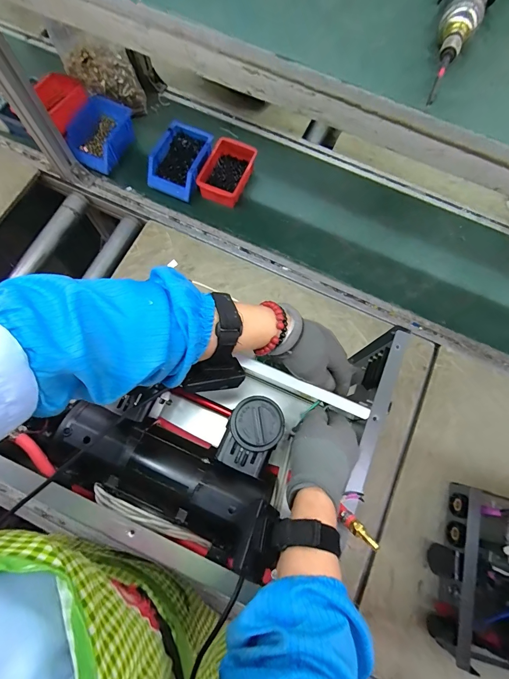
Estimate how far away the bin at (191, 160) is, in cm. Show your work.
Edges: (192, 127), (164, 194)
Physical size ~ 17.1 cm
Size in the image = sqrt((192 - 164)**2 + (194 - 127)**2) = 73 px
Focal length ~ 330 px
Distance from the camera = focal length * physical size / size in the image = 330 * 17.1 / 73 = 77.3 cm
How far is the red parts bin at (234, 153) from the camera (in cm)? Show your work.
Edges: (241, 142), (211, 201)
Physical size ~ 15.9 cm
Size in the image = sqrt((241 - 211)**2 + (201 - 142)**2) = 66 px
Distance from the camera = focal length * physical size / size in the image = 330 * 15.9 / 66 = 79.5 cm
